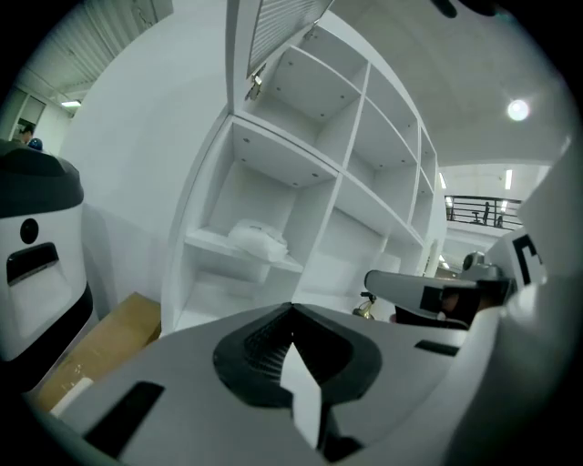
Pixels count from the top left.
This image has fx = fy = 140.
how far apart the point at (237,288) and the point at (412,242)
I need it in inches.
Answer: about 35.8 in
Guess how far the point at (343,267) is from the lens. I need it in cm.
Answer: about 71.1 cm
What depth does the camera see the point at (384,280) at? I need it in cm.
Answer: about 11.5 cm
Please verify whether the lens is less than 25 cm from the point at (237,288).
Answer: nope
